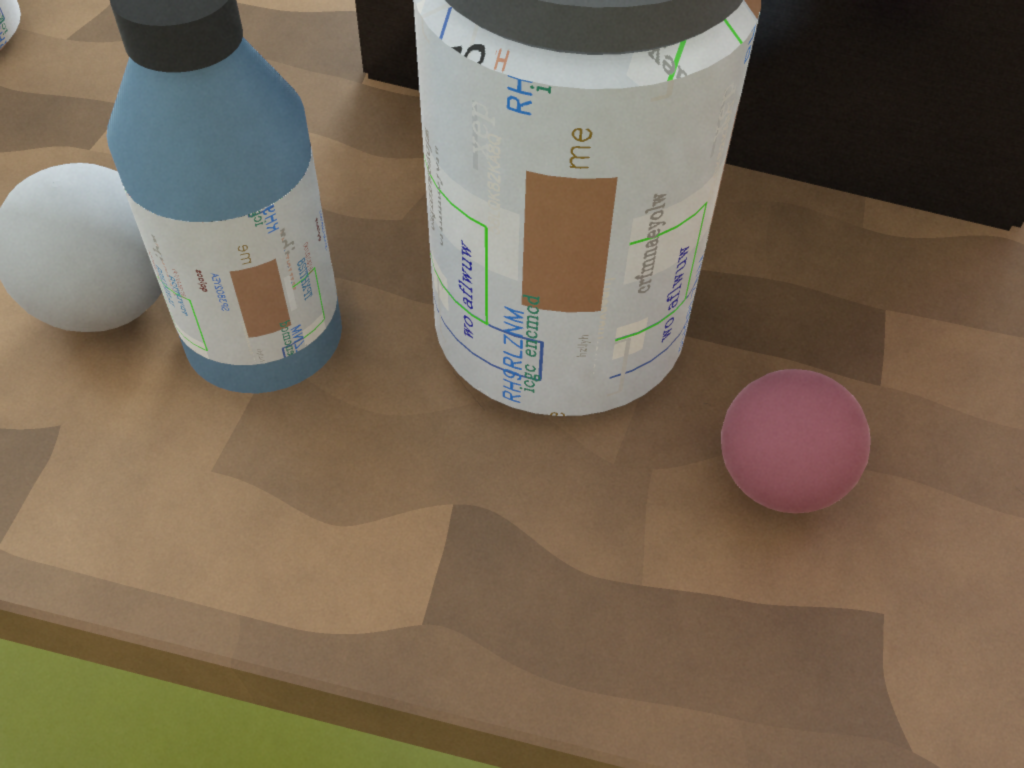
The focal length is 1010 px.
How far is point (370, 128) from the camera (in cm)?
42.2
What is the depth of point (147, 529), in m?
0.30
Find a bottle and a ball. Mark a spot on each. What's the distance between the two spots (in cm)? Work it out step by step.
Bottle: at (224, 195), depth: about 26.9 cm
Ball: at (795, 441), depth: about 28.0 cm
Gap in the image plane: about 16.9 cm
Depth gap = 28.0 - 26.9 = 1.1 cm
Distance = sqrt(gap in the image plane^2 + depth gap^2) = sqrt(16.9^2 + 1.1^2) = 16.9 cm
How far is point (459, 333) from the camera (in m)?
0.32
